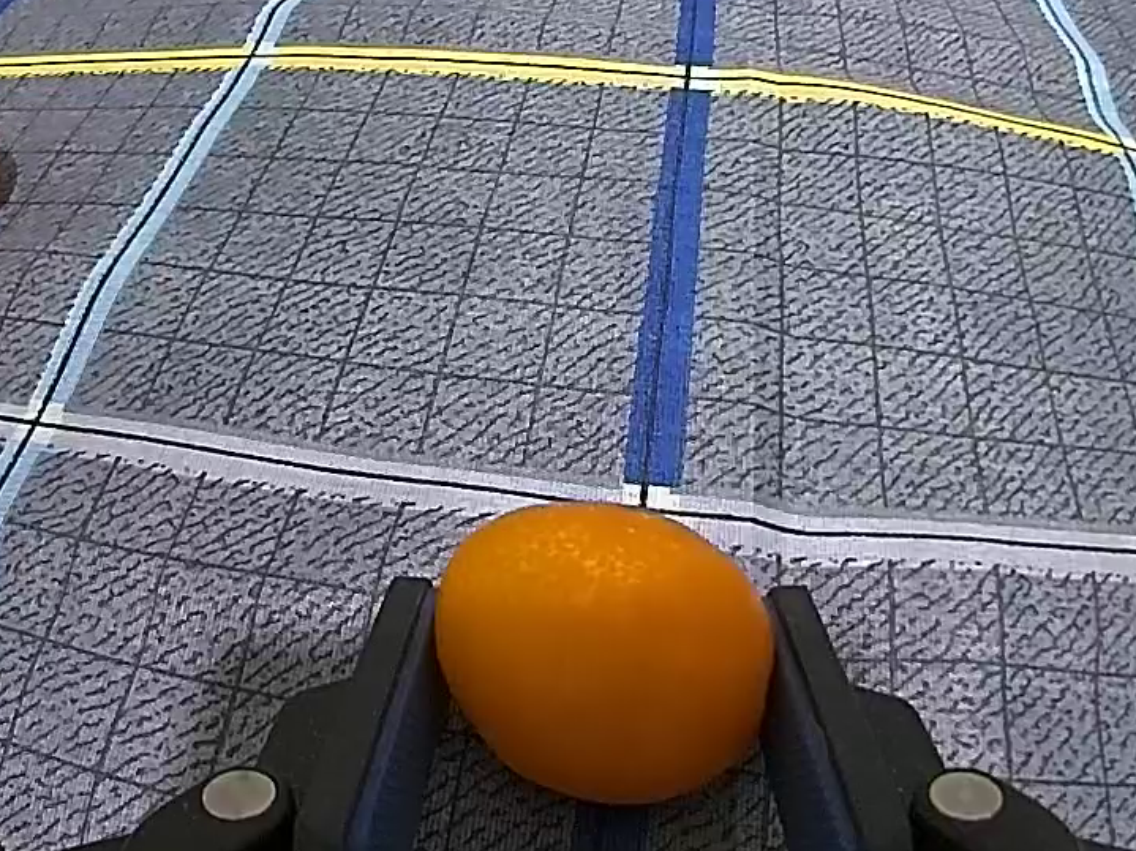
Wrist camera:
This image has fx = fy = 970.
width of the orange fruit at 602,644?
about 36 mm
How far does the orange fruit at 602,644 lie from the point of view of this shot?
about 95 mm
